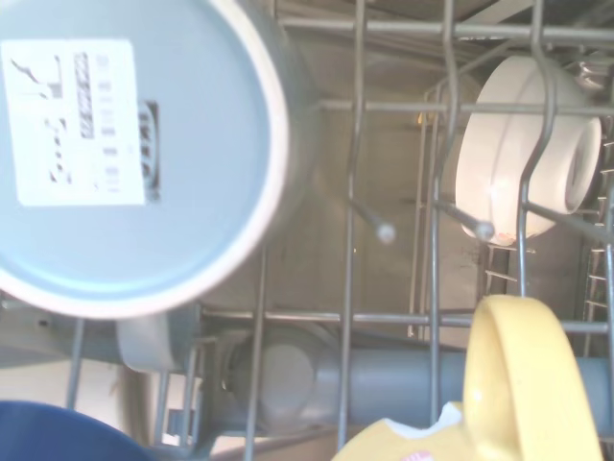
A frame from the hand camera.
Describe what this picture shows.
It is a close view of a dishwasher rack holding some cups and a bowl, including an upturned cup with a sticker on its base.
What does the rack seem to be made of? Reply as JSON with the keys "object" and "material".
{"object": "rack", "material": "metal wire"}
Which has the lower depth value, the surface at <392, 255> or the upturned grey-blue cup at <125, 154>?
the upturned grey-blue cup at <125, 154>
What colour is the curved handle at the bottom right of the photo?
The handle is pale yellow.
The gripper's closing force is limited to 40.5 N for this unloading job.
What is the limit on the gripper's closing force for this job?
40.5 N
